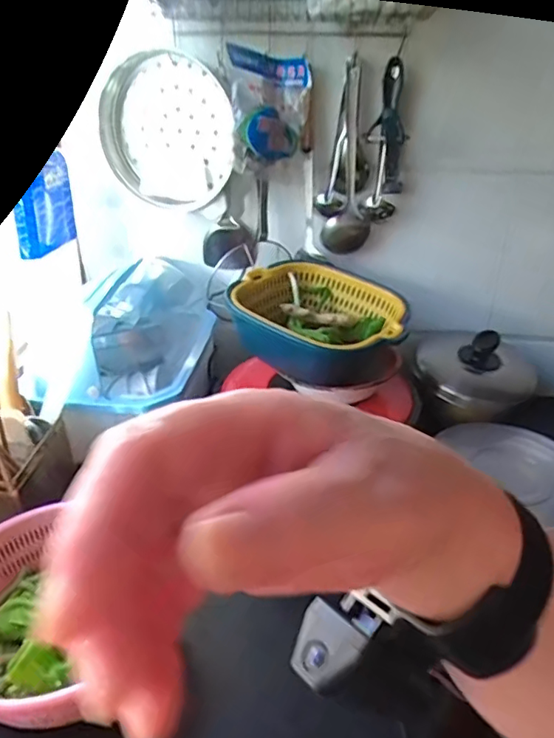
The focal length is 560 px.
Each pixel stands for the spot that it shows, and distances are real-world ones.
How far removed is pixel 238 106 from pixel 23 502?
0.608 metres

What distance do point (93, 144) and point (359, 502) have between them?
36.09 inches

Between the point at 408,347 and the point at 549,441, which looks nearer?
the point at 549,441

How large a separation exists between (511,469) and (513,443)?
0.052m

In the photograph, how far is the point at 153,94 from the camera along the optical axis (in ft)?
2.868

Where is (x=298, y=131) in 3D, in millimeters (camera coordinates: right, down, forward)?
(33, -363, 855)

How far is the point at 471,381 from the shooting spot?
0.940 meters

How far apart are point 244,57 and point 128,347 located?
0.447 meters

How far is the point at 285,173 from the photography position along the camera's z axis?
883mm

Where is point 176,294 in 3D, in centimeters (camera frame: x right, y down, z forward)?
(-18.2, -13.5, 101.7)

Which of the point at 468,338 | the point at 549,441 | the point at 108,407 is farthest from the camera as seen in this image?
the point at 468,338

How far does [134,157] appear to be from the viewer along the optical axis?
934 mm

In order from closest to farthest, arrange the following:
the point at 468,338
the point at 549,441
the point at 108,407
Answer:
the point at 108,407 < the point at 549,441 < the point at 468,338

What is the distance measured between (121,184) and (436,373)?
625 millimetres

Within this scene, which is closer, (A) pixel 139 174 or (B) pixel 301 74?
(B) pixel 301 74

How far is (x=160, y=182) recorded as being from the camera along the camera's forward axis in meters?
0.945

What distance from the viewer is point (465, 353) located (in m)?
0.961

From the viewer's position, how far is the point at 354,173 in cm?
89.1

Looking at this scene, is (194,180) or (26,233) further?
(194,180)

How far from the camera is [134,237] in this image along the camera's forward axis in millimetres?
1004

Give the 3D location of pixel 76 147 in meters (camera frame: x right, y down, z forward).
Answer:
(-0.328, -0.363, 0.914)

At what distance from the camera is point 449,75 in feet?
2.549

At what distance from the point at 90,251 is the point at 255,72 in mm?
438
